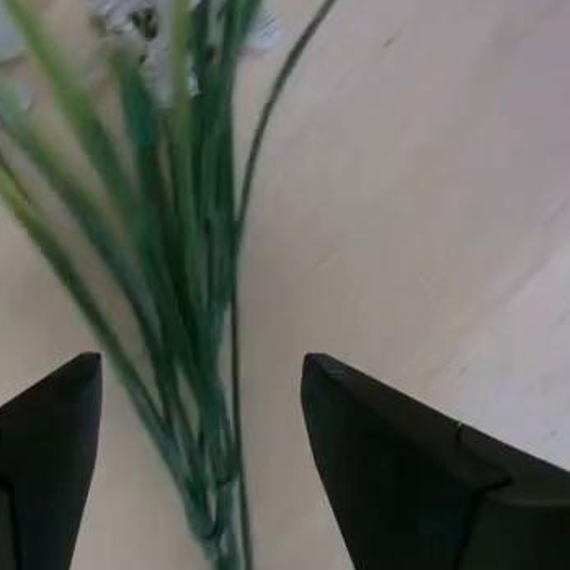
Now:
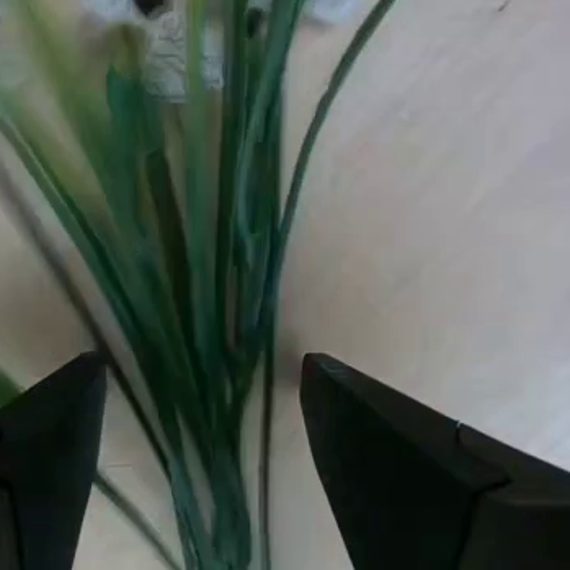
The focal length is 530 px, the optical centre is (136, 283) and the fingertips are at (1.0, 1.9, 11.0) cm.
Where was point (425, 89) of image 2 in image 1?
[340, 98]
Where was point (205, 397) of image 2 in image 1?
[198, 358]
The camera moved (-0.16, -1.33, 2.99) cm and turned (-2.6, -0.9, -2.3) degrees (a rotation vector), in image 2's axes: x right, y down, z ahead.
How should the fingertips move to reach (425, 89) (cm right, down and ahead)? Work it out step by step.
Same point in image 1: (340, 98)
Lens distortion: small
With the camera's turn undone = (340, 98) rotated by (2.6, 0.9, 2.3) degrees = (361, 78)
Shift in x = 361 - 425 = -64 px
Pixels from centre = 361 - 136 = 225 px
Depth = (focal length * move right - pixels from centre * move ahead) / shift = (530 * (-0.16) - 225 * 2.99) / (-64) = (-84.8 - 672.75) / (-64) = -757.55 / (-64) = 11.8 cm
Right of the camera = (x - centre x) * depth / focal length = (425 - 136) * 11.8 / 530 = 6.4 cm
Down from the camera = (y - centre y) * depth / focal length = (89 - 283) * 11.8 / 530 = -4.3 cm
From the fingertips = (right, down, depth) - fingertips = (6.4, -4.3, 11.8) - (1.0, 1.9, 11.0) = (5.4, -6.2, 0.8) cm
If I closed now, would that point be between the fingertips? no
